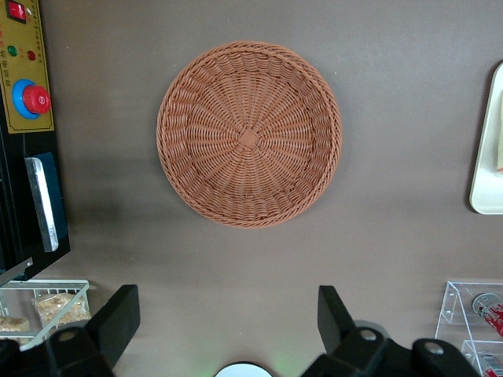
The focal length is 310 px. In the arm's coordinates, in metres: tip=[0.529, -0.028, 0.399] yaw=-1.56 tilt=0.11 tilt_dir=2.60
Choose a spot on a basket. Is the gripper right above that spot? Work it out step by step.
Basket: at (250, 131)
Going straight down, the gripper lands at: (257, 166)
Gap right in the image ≈ -0.012 m
Gap up in the image ≈ 0.060 m
Image right, in the arm's axes = (cos(yaw), sin(yaw)) = (cos(-1.56), sin(-1.56)) = (0.011, -1.000)
Image up, in the arm's axes = (-sin(yaw), cos(yaw)) = (1.000, 0.011)
Move = gap right × image right + gap up × image up = -0.012 × (0.011, -1.000) + 0.060 × (1.000, 0.011) = (0.060, 0.013) m
New position = tip + move = (0.529, -0.028) + (0.060, 0.013) = (0.589, -0.015) m
Length of the move = √(0.060² + 0.013²) = 0.061 m
Lined up (within 0.02 m)? 0.061 ≥ 0.02, so no
